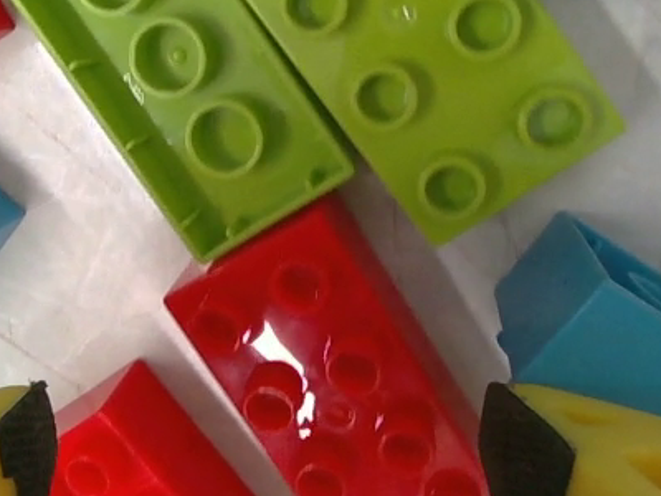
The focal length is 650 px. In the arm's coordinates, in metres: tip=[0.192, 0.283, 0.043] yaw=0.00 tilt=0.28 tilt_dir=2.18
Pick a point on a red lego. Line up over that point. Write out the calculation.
Red lego: pixel (301, 324)
Where the gripper would land: (281, 370)
Error right in the image ≈ 0.003 m
Error up in the image ≈ 0.008 m
Image right, in the arm's axes = (cos(yaw), sin(yaw)) = (cos(0.00), sin(0.00)) = (1.000, 0.000)
Image up, in the arm's axes = (-sin(yaw), cos(yaw)) = (0.000, 1.000)
Move = error right · image right + error up · image up = 0.003 · (1.000, 0.000) + 0.008 · (0.000, 1.000) = (0.003, 0.008) m
Goal = tip + move = (0.192, 0.283) + (0.003, 0.008) = (0.195, 0.291) m
Length of the move = √(0.003² + 0.008²) = 0.009 m
Lined up before the move (within 0.02 m)? 0.009 < 0.02, so yes
